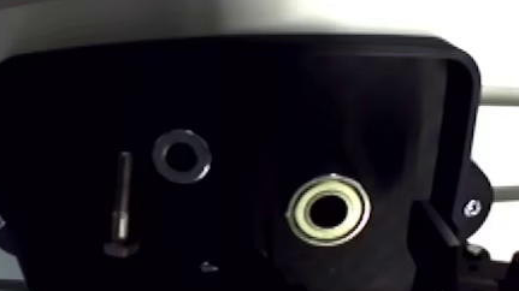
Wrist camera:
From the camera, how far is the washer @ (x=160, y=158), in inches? 7.2 in or so.
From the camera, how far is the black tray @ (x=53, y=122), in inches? 6.9 in or so.
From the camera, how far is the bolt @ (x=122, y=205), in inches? 7.3 in or so.
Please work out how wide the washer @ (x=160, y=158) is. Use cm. It measures about 2.4 cm.
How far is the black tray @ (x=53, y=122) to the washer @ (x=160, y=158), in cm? Around 4.8 cm.
